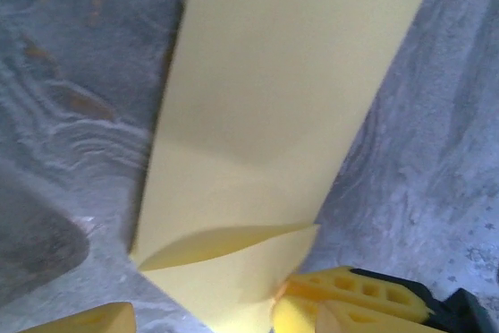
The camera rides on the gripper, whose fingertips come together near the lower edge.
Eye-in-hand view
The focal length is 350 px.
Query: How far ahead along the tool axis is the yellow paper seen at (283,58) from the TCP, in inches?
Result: 1.8 inches
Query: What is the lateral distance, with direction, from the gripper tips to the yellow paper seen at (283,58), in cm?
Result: 1.8 centimetres to the right
